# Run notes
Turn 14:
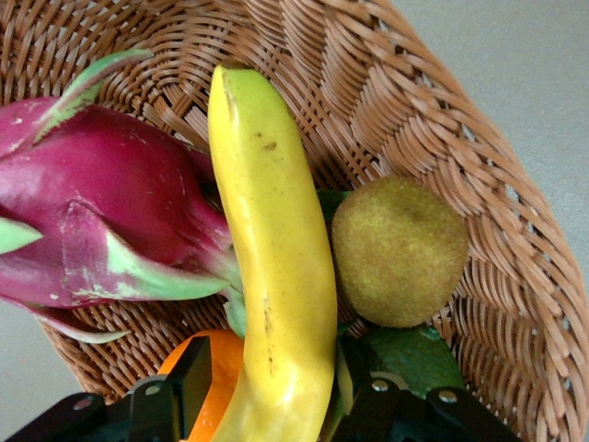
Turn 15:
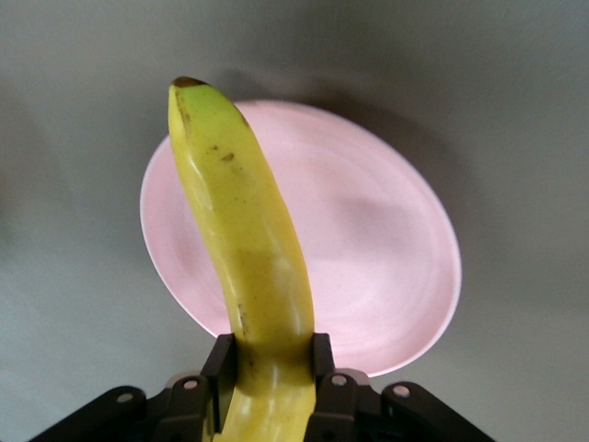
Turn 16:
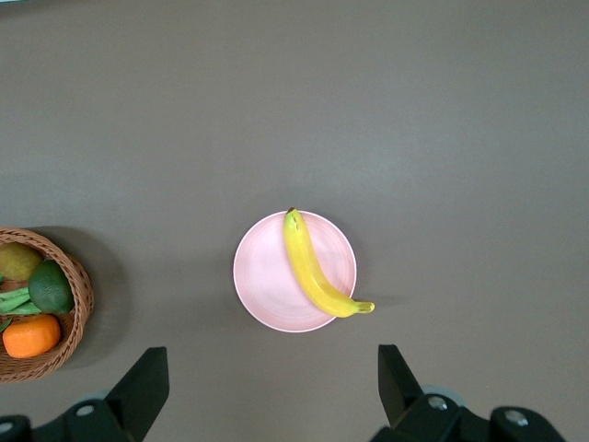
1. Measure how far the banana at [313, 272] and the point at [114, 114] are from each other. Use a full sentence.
The banana at [313, 272] and the point at [114, 114] are 41.9 cm apart.
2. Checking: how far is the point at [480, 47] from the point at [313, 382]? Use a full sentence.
The point at [480, 47] and the point at [313, 382] sit about 61.0 cm from each other.
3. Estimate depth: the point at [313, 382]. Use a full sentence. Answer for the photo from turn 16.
The range from the camera to the point at [313, 382] is 60.3 cm.
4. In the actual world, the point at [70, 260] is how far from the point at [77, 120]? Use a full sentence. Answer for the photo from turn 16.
The direct distance between the point at [70, 260] and the point at [77, 120] works out to 23.4 cm.
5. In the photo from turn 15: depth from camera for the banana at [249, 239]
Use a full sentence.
Seen from the camera, the banana at [249, 239] lies at a depth of 13.5 cm.
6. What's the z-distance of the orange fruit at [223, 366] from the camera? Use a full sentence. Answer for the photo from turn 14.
The distance from the camera to the orange fruit at [223, 366] is 17.4 cm.
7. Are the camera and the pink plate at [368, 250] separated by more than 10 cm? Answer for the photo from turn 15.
Yep
